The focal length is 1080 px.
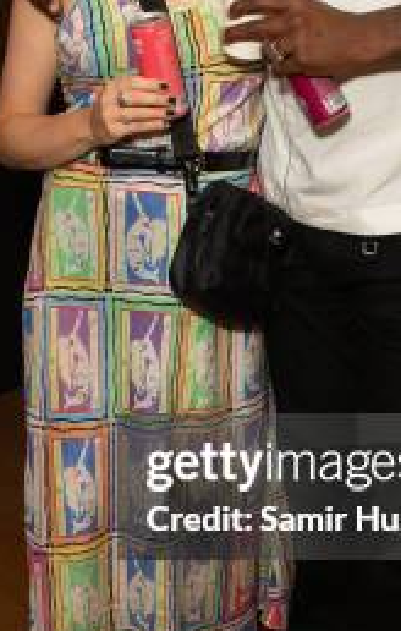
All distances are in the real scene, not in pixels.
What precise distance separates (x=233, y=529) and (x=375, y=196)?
2.28 feet

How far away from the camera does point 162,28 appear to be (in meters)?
1.39

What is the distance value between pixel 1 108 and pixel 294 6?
557mm

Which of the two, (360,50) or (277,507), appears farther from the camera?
(277,507)

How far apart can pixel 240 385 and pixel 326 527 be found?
283 millimetres

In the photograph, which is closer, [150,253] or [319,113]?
[319,113]

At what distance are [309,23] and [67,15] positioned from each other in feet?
1.36

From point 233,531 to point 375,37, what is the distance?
0.93 m

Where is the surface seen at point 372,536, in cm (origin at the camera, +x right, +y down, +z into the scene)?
(28, 35, 174)

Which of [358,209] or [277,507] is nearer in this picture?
[358,209]

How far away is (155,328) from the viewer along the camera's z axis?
1696 millimetres

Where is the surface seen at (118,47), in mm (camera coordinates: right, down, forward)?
(-120, -392, 1560)

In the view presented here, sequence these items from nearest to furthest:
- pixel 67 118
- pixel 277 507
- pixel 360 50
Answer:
pixel 360 50 → pixel 67 118 → pixel 277 507

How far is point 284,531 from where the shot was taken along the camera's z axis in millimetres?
1948

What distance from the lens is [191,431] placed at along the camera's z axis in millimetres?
1768

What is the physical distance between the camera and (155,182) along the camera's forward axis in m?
1.63

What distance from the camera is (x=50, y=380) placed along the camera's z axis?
5.68 feet

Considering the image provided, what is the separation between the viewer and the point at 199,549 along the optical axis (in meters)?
1.87

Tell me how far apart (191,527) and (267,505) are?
159 mm

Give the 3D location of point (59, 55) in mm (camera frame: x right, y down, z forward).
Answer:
(-214, -397, 1626)

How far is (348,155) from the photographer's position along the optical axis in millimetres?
1487

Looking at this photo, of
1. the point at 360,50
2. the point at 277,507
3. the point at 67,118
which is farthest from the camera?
the point at 277,507

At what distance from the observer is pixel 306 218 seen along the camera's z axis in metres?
1.58
